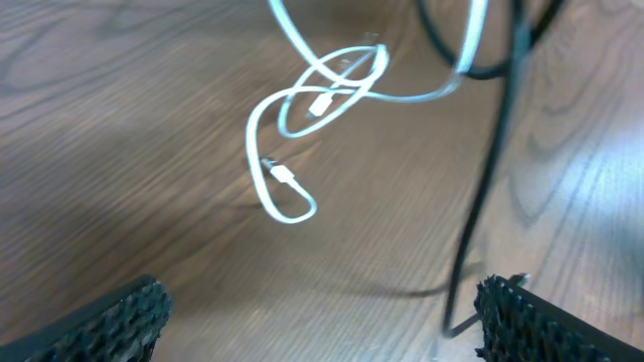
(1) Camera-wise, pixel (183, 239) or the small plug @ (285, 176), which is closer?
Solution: pixel (183, 239)
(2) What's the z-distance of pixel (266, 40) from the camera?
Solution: 371 mm
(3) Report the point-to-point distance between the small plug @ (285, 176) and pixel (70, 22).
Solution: 273 mm
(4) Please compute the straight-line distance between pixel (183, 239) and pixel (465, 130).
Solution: 314 mm
